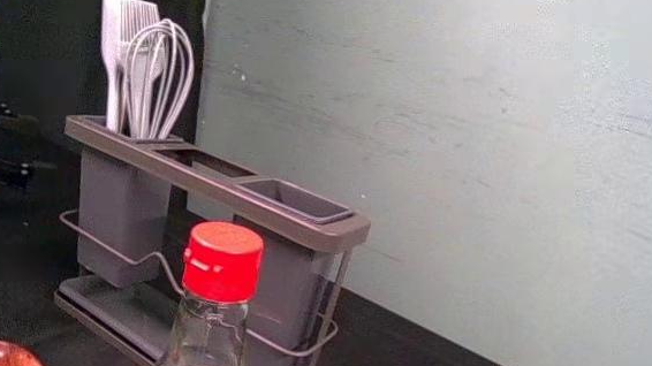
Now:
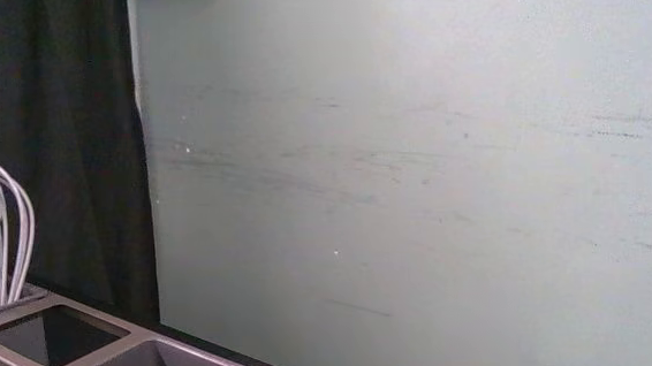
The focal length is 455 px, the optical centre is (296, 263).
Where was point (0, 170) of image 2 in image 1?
[181, 32]
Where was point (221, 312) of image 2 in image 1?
hidden
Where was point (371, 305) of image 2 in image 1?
[384, 249]
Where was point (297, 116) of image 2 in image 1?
[355, 65]
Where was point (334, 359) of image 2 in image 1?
hidden
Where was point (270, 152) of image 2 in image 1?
[321, 93]
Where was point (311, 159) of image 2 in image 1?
[359, 106]
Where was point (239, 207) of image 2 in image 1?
[280, 140]
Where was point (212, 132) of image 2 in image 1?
[270, 65]
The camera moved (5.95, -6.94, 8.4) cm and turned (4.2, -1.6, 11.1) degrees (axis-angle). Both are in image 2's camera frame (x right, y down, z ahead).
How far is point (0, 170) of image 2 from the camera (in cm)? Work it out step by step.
In image 1: (181, 32)
Lens distortion: small
Without the rotation = (181, 32) rotated by (-4.2, 1.6, -11.1) degrees = (160, 98)
Parallax in x = 160 - 0 = 160 px
Pixels from centre = 160 - 296 = -136 px
Depth = (focal length * move right - pixels from centre * move ahead) / parallax = (455 * 5.95 - (-136) * 8.4) / 160 = (2707.25 - (-1142.4)) / 160 = 3849.65 / 160 = 24.1 cm
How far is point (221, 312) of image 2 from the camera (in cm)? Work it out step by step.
In image 1: hidden, so can't triangulate
Depth by eye: about 93.5 cm
